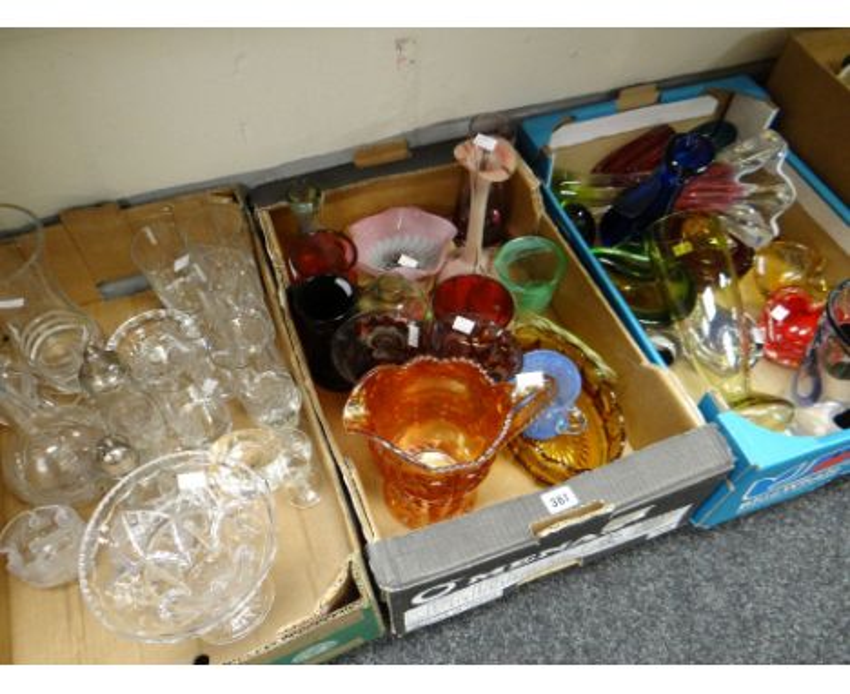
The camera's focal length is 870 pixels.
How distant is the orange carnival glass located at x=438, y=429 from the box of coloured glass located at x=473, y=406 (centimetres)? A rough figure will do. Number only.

5

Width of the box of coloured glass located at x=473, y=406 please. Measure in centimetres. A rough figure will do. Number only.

32

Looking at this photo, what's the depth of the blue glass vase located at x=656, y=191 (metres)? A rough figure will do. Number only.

0.98

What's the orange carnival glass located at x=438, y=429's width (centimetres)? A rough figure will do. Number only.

18

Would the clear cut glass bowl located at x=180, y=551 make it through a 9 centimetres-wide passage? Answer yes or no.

No

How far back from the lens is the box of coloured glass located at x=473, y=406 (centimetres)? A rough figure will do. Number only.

82

